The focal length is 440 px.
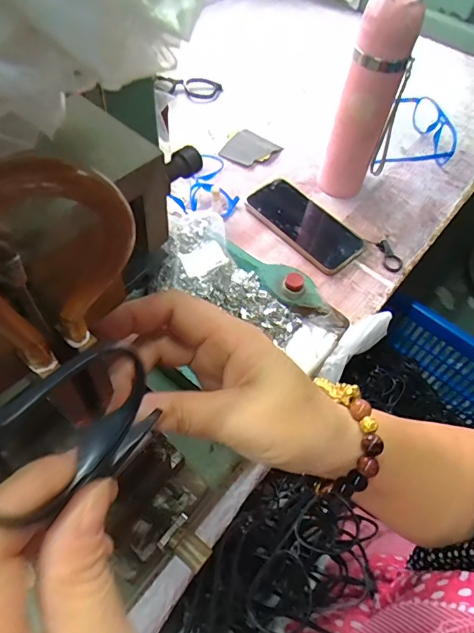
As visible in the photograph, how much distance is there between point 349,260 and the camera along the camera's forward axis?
1.829 feet

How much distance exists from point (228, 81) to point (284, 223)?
851mm

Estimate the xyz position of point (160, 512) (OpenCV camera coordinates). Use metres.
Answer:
(-0.055, 0.142, 0.319)

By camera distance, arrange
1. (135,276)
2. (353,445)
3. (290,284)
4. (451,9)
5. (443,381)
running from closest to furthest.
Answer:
(353,445)
(135,276)
(290,284)
(451,9)
(443,381)

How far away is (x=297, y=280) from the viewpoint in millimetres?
426

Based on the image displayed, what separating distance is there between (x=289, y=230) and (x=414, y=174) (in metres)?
0.255

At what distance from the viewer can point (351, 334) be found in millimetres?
496

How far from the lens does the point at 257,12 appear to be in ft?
3.530

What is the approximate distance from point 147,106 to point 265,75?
1.031m

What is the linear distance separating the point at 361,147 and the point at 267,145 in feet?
0.535

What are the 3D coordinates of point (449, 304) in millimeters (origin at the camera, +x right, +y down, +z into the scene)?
(739, -41, 1513)

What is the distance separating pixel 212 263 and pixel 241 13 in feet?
3.223

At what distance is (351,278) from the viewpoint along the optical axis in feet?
1.785

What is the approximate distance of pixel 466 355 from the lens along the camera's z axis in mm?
933

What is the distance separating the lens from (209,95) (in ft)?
2.405

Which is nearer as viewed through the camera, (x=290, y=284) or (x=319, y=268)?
(x=290, y=284)

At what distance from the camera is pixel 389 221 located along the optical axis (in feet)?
2.003

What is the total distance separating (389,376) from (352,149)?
491 mm

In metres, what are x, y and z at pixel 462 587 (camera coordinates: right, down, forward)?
(0.129, 0.154, 0.251)

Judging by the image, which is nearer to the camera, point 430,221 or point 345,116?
point 345,116

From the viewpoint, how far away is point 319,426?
0.223 meters

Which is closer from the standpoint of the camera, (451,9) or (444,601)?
(444,601)

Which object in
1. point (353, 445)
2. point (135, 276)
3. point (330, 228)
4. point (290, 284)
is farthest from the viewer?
point (330, 228)
